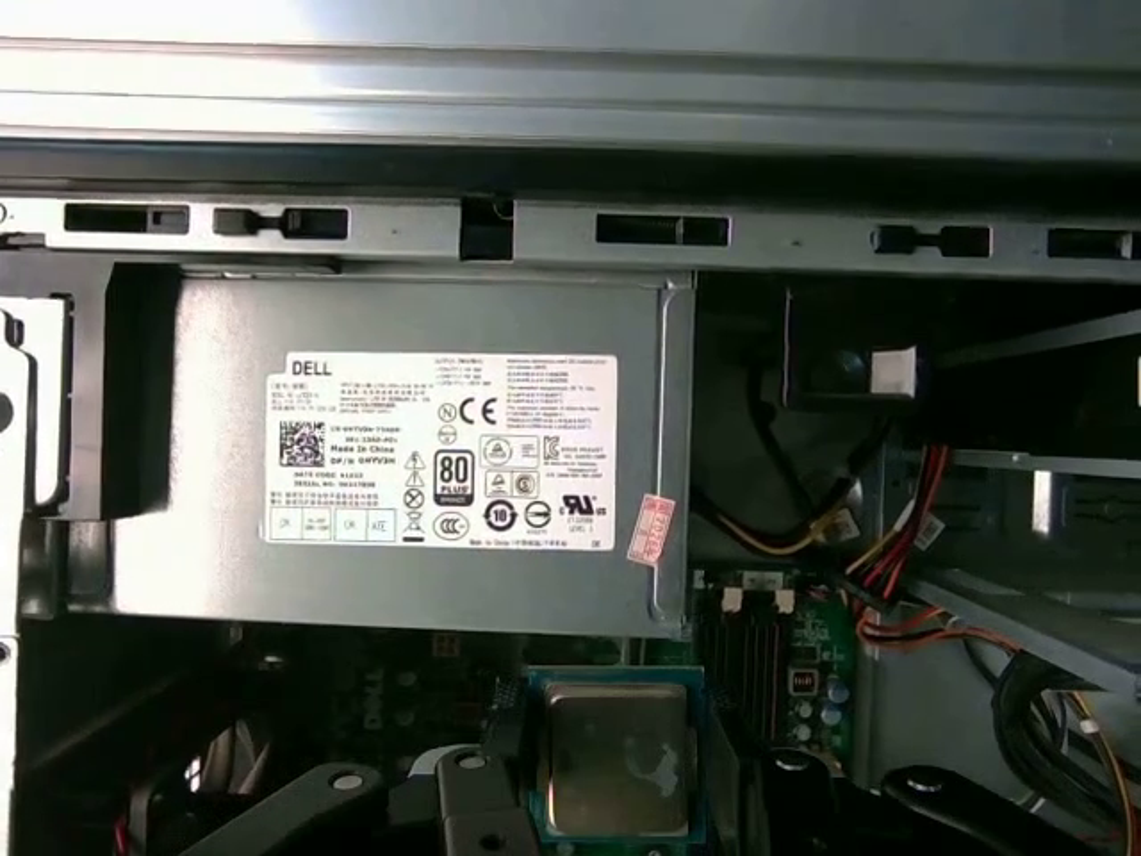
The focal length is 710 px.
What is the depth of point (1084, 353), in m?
0.187
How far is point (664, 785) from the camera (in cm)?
14.4
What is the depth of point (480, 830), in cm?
8.7
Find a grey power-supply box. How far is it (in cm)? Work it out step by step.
Pixel: (414, 446)
Endpoints: (170, 439), (686, 456)
Size in pixels = sqrt((686 - 170)^2 + (456 - 439)^2) = 516 px
Actual size: about 11.5 cm
Depth = focal length * actual size / size in pixels = 710 * 11.5 / 516 = 15.8 cm
